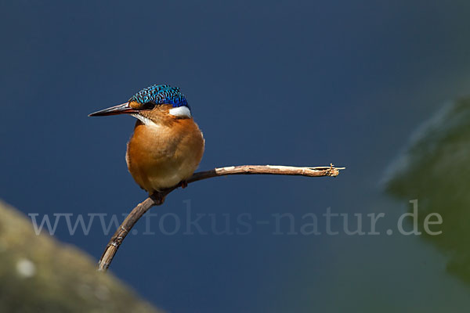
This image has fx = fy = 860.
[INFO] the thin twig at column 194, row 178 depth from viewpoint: 517 mm.
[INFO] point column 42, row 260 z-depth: 309 mm.
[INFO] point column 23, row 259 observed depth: 308 mm.
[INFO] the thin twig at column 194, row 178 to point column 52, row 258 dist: 212 mm.
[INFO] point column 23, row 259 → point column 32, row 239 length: 8 mm.
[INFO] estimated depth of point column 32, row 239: 312 mm.
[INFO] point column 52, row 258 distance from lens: 311 mm.
